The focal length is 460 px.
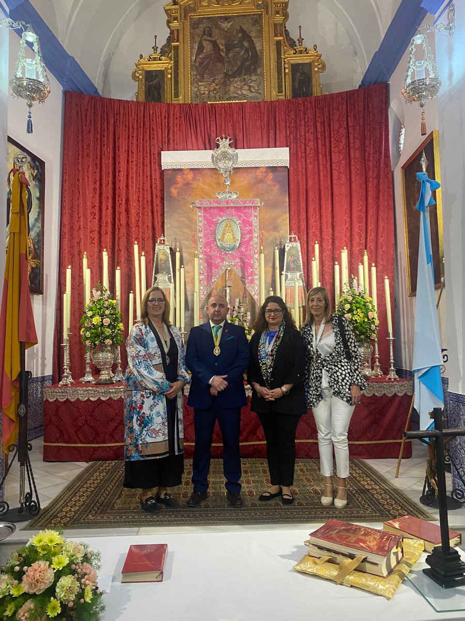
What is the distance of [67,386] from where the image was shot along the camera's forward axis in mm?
4895

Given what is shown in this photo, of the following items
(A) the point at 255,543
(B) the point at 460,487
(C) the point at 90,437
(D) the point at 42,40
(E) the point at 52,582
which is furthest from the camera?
(D) the point at 42,40

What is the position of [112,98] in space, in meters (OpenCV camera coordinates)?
(-2.04, -3.62, 7.83)

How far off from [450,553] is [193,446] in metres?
3.81

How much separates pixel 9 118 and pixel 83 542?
526 centimetres

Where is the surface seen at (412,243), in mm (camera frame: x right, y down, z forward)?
(2321, -862, 5918)

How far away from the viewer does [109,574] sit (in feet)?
4.60

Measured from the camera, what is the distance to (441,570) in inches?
51.4

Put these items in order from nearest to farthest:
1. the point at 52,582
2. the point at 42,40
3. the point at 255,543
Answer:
the point at 52,582, the point at 255,543, the point at 42,40

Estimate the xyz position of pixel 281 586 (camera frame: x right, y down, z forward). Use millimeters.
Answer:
(137, 772, 1286)

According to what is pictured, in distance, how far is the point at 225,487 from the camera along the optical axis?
3.95 m

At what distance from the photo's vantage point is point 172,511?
3461 millimetres

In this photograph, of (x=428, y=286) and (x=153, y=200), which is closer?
(x=428, y=286)

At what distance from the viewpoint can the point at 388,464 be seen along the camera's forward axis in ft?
15.2

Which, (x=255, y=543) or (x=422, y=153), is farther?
(x=422, y=153)

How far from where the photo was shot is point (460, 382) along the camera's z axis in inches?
143

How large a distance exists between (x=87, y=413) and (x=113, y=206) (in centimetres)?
336

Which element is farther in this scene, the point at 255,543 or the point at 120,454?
the point at 120,454

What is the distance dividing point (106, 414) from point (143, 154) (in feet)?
13.3

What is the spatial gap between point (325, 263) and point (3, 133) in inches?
179

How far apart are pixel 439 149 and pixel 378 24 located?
382 cm

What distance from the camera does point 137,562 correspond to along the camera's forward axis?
1.38 metres

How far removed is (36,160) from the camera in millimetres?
5977
